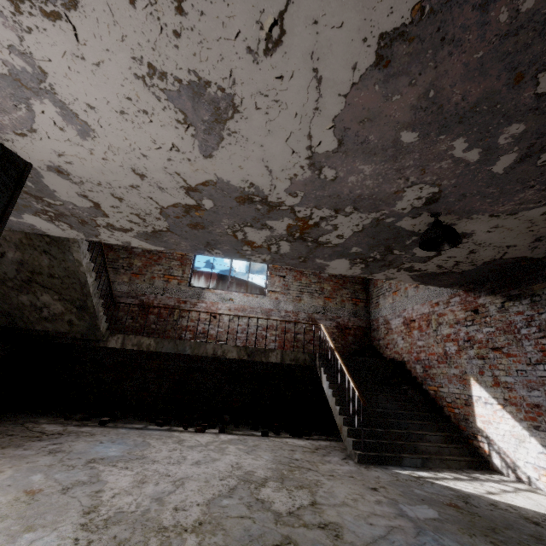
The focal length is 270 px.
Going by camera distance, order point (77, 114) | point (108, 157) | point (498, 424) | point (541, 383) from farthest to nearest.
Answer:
1. point (498, 424)
2. point (541, 383)
3. point (108, 157)
4. point (77, 114)

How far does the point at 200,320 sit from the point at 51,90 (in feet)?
23.4

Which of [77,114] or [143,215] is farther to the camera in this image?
[143,215]

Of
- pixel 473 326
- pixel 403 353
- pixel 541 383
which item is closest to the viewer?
pixel 541 383

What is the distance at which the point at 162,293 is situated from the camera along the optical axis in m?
8.70

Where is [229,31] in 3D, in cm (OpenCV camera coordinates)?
(-26, -145, 163)

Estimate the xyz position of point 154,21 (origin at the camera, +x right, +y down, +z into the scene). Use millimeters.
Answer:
(-701, -1491, 1620)

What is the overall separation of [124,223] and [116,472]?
328 centimetres

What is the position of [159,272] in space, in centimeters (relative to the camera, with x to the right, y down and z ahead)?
(-368, -1, 888)

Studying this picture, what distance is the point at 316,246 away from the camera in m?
4.31

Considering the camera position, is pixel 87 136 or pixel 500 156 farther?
pixel 87 136

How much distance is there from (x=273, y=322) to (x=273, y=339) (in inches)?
20.4

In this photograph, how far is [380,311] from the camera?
8.88 metres

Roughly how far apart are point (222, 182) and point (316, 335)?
703 centimetres

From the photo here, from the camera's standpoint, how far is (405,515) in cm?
285

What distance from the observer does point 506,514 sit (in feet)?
10.1

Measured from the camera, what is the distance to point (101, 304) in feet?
19.9

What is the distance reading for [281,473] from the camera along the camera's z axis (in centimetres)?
371

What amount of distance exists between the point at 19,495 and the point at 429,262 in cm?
583

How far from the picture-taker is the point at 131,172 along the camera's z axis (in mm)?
2975

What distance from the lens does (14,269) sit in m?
5.29

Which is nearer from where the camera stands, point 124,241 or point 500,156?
point 500,156

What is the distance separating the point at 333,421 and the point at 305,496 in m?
5.46
